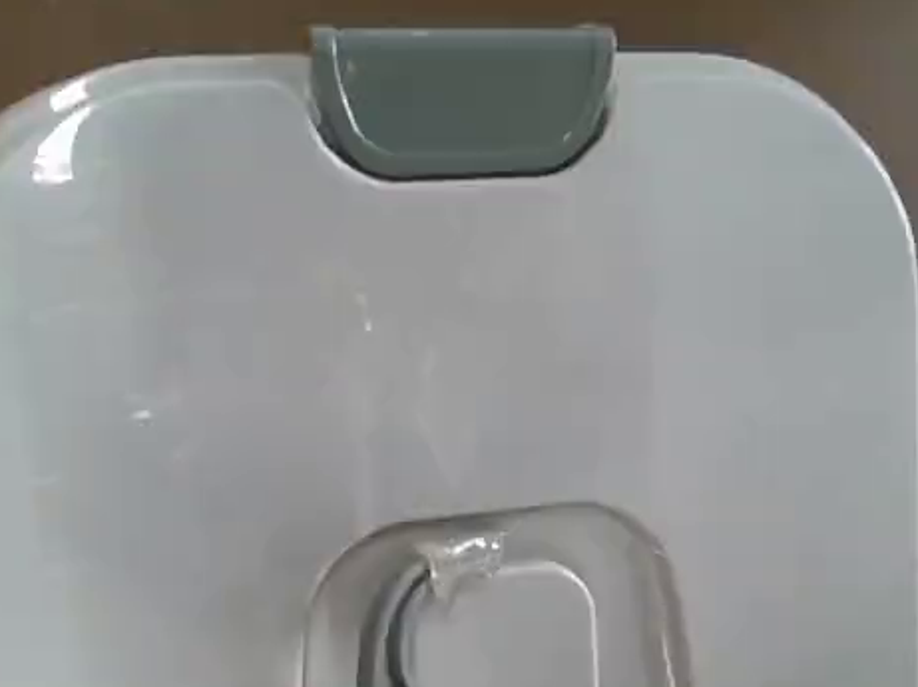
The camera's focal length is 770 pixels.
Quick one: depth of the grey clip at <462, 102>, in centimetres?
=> 16.4 centimetres.
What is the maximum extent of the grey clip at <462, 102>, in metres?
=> 0.064 metres.
